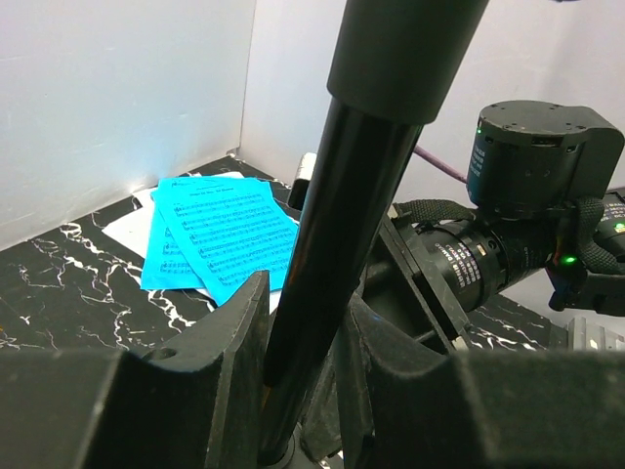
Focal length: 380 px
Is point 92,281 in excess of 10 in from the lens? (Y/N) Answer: Y.
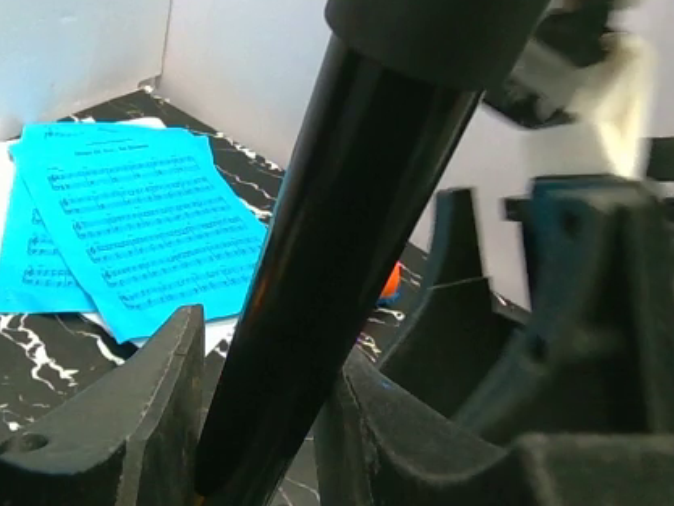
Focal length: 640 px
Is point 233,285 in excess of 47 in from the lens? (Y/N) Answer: N.
